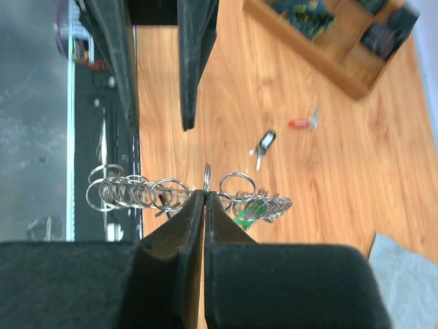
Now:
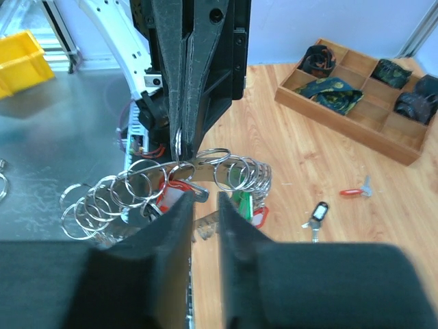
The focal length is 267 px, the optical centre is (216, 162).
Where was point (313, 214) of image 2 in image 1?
[261, 142]
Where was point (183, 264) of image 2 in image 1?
on the gripper
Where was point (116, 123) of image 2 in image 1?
[51, 17]
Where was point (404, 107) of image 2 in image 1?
[371, 39]
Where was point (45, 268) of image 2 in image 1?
on the gripper
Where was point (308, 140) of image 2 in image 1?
[269, 64]
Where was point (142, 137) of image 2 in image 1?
[86, 39]
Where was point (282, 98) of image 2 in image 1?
[252, 8]
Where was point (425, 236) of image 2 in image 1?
[350, 167]
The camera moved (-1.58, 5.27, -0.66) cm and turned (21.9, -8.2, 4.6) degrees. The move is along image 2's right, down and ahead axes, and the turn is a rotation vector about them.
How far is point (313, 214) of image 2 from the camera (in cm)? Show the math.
Same point in image 1: (261, 142)
Lens distortion: small
Corrected for the turn = (261, 142) rotated by (-21.9, 8.2, -4.6) degrees = (307, 242)
Disparity in y = 242 - 214 = 28 px
Pixels from centre = 242 - 162 = 80 px
Depth = (focal length * move down - pixels from centre * move ahead) / disparity = (267 * 5.27 - 80 * (-0.66)) / 28 = (1407.09 - (-52.8)) / 28 = 1459.89 / 28 = 52.1 cm
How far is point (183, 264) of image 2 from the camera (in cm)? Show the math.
Same point in image 1: it moves with the camera, so can't triangulate
Depth by eye: about 9.5 cm
